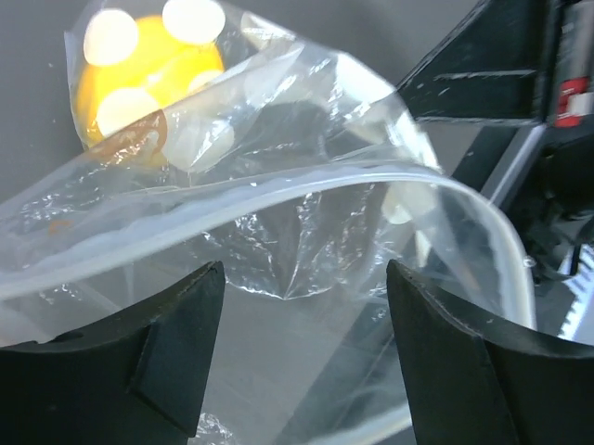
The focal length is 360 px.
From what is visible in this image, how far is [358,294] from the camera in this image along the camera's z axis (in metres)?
0.257

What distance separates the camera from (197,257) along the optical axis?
9.01 inches

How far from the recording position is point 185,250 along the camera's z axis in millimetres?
227

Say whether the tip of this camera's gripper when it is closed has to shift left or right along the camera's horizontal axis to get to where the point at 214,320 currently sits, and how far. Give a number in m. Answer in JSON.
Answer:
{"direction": "left", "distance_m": 0.034}

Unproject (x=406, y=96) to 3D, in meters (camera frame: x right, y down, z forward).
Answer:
(0.058, -0.070, 0.201)

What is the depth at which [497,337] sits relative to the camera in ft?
0.236

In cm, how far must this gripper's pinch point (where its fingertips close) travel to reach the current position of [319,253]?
10.3

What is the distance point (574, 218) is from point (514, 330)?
0.285 meters

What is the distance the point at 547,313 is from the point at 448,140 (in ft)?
0.533

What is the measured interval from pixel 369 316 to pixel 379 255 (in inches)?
1.75

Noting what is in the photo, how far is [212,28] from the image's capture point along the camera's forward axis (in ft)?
0.584

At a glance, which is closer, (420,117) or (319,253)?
(420,117)

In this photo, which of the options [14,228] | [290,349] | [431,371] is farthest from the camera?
[290,349]

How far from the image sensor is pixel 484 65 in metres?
0.176

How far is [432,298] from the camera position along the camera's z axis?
0.331ft

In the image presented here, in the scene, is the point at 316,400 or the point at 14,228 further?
the point at 316,400

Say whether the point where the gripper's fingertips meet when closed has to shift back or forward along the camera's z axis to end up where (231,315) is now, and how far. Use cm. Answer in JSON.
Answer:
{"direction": "forward", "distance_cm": 8.2}

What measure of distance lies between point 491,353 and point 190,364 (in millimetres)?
82

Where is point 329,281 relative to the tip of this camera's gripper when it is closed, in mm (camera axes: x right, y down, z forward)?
(19, 21, 102)

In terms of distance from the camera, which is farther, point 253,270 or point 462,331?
point 253,270

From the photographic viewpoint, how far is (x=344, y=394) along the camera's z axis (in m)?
0.249

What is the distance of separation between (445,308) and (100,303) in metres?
0.196

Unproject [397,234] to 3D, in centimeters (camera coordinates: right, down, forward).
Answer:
(7.0, 0.8, 26.4)

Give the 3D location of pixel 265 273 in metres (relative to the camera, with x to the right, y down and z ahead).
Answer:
(-0.024, 0.033, 0.240)

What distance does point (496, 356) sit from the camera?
6.2 centimetres

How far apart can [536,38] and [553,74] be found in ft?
0.059

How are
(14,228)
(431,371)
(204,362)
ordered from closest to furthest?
(431,371) < (204,362) < (14,228)
